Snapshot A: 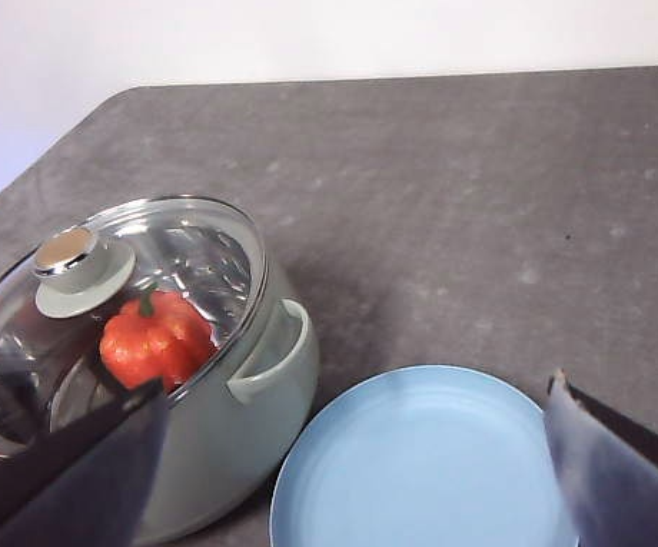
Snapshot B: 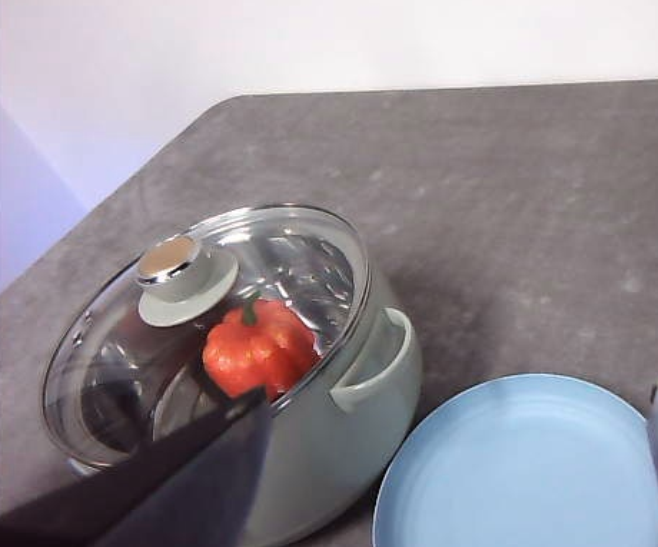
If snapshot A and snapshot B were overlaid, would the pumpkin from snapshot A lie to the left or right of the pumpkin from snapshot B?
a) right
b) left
b)
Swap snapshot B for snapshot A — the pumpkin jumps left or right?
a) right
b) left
b)
